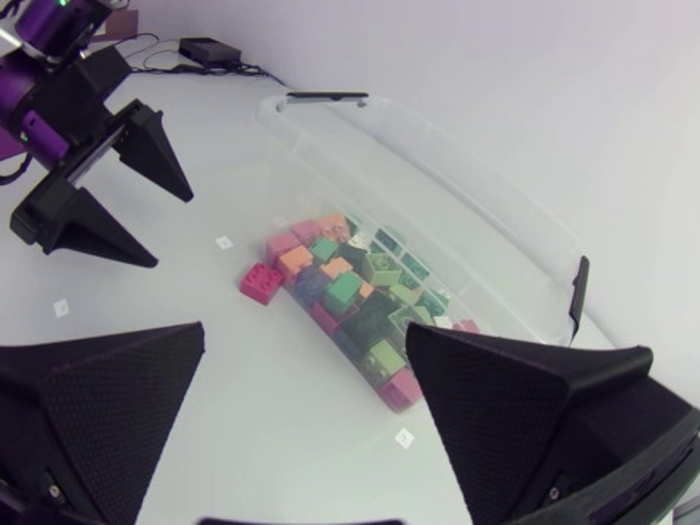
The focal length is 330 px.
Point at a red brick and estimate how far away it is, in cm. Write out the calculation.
Pixel: (257, 282)
Endpoints: (247, 273), (276, 292)
Size in the image = √((276 - 247)² + (292 - 273)²) = 35 px
Real size ≈ 3.5 cm
Depth = focal length × real size / size in the image = 330 × 3.5 / 35 = 33.0 cm
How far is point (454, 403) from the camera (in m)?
0.071
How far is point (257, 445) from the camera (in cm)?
22.6
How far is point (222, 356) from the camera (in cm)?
27.5
